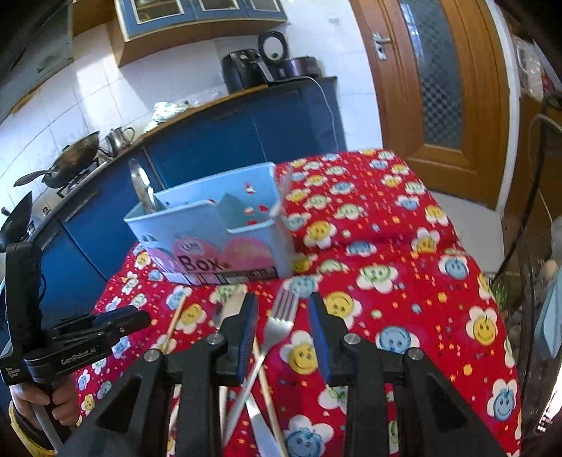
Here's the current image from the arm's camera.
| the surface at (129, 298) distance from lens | 27 cm. |
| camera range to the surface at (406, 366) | 6 cm. |
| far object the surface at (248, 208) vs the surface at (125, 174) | The surface at (125, 174). |
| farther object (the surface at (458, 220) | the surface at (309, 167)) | The surface at (458, 220). |
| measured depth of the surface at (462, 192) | 97 cm. |
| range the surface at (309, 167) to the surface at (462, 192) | 122 cm. |
